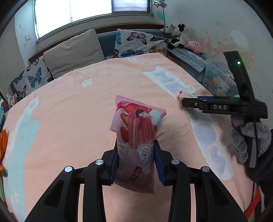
The camera's distance to the spot at pixel (57, 65) is greater than its distance to the peach blanket at (68, 111) by 494mm.
From the lens, the pink snack packet at (136, 141) is about 103mm away.
From the lens, the spot at pixel (193, 47) is about 821mm away.
The front-to-back separation from the spot at pixel (222, 153) back to the spot at pixel (139, 93) is 103mm.
Seen from the camera, the spot at pixel (120, 133) lies at a depth of 102mm.
The spot at pixel (86, 135) has a depth from the camera of 188mm.
The distance from the camera to the spot at pixel (187, 57) is 870mm.
